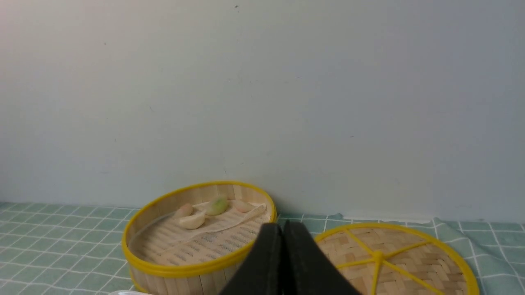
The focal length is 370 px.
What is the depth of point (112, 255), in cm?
70.0
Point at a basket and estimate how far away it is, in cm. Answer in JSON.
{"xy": [172, 245], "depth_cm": 64.9}
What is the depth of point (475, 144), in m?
0.591
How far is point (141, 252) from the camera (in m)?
0.621
